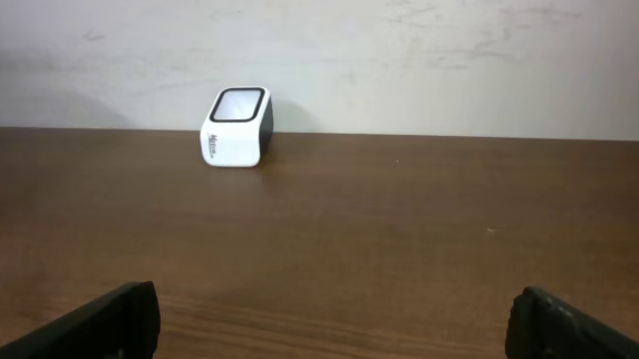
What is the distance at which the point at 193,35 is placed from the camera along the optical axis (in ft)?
1.981

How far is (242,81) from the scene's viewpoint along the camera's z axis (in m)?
0.628

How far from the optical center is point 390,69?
568 mm

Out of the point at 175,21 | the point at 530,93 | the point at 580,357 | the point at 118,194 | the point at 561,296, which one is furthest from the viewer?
the point at 175,21

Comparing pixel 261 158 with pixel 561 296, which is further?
pixel 261 158

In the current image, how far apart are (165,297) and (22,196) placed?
340 mm

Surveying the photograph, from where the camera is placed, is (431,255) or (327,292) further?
(431,255)

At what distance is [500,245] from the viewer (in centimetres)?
36.4

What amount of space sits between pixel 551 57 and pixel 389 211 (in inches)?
13.48

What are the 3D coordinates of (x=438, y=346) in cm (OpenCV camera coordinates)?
(9.0, 12.6, 27.2)

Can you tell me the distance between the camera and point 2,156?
2.099 feet

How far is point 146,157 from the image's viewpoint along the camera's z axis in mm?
601

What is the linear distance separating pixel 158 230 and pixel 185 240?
4.4cm

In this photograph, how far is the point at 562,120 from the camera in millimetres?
553

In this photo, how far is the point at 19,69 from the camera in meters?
0.705

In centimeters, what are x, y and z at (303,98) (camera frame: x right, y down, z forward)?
(-2.6, -13.9, 62.1)

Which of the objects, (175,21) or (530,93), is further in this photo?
(175,21)

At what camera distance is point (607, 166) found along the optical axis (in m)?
0.486

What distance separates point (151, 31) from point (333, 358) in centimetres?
59.7

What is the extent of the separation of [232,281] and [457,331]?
0.202 meters

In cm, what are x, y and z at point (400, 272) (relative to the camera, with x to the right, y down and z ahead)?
(7.7, 8.7, 34.0)

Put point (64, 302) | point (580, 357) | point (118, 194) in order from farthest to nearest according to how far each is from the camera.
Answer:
point (118, 194) → point (64, 302) → point (580, 357)

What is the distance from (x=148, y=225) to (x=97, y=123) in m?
0.424
